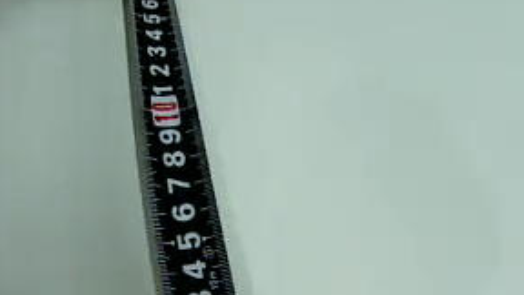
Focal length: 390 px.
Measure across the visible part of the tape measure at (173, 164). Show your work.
True size ≈ 2.2 cm
Edges: (141, 170), (206, 159)
Apparent size = √((206 - 141)² + (170 - 159)²) = 66 px
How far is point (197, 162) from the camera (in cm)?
13.0
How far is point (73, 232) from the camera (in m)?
0.142
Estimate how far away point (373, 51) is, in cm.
16.6
